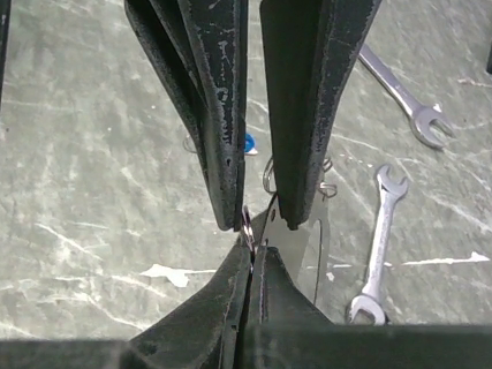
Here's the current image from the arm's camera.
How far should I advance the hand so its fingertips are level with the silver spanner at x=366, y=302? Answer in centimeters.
Estimated 11.6 cm.
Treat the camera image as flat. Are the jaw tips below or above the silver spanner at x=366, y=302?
The jaw tips appear above the silver spanner at x=366, y=302 in the camera image.
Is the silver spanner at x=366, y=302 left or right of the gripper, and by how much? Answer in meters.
Maybe 0.080 m to the right.
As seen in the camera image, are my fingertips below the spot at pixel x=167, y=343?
No.
